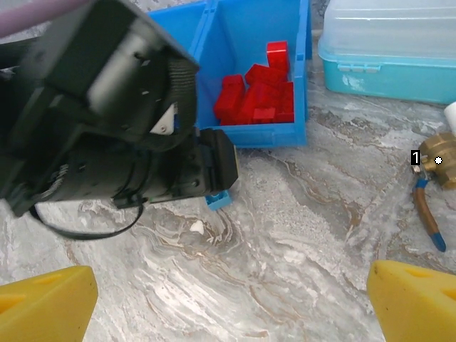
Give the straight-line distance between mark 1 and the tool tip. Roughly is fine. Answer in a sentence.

Mark 1 is 314 mm away.

